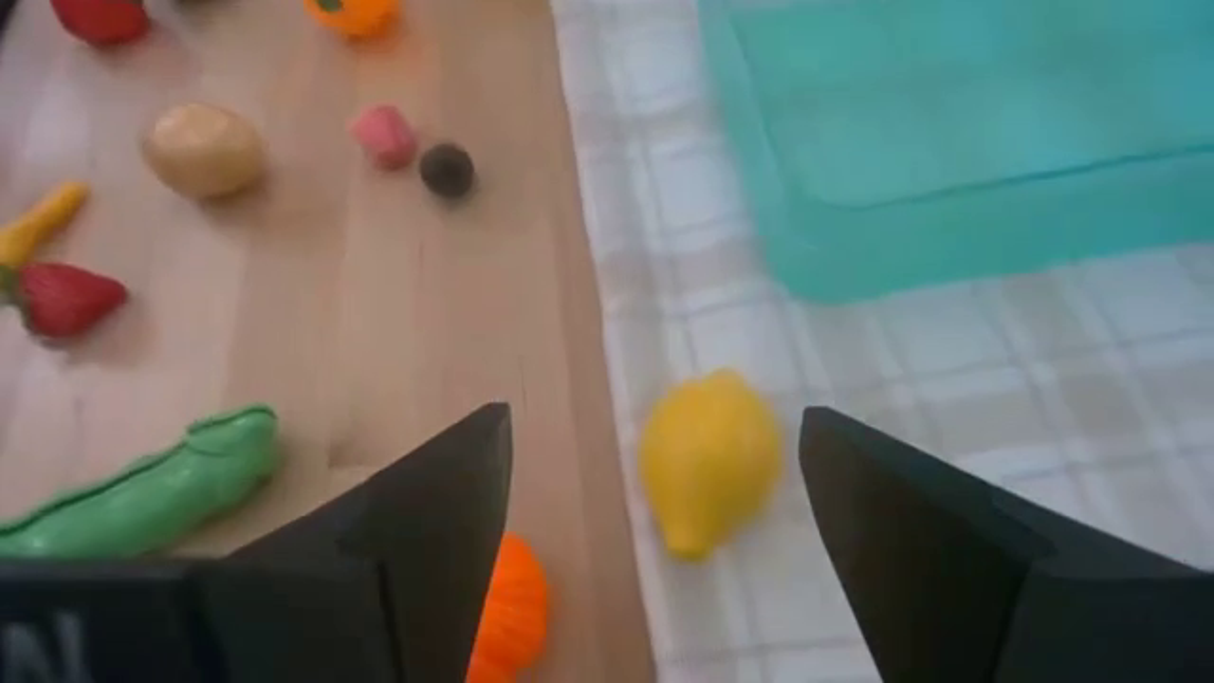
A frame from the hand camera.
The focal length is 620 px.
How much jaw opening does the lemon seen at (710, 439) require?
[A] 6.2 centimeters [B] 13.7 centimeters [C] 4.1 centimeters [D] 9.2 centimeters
[C]
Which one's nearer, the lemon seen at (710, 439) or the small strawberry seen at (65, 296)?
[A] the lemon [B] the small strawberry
[A]
